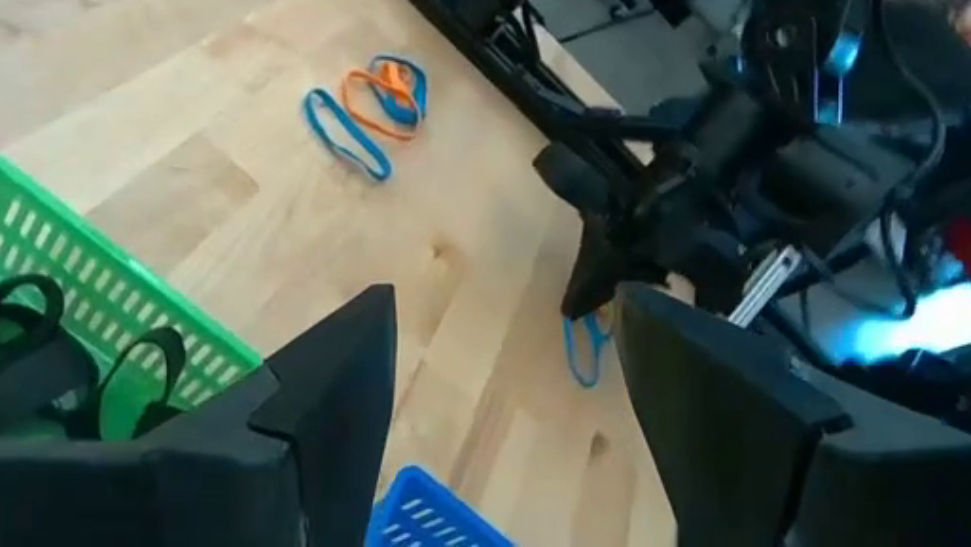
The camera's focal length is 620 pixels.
Is the gripper positioned left of the blue basket at (423, 517)? Format: JSON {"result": false}
Which vertical direction in image space decreases the gripper's distance from the blue basket at (423, 517)? Format: JSON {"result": "down"}
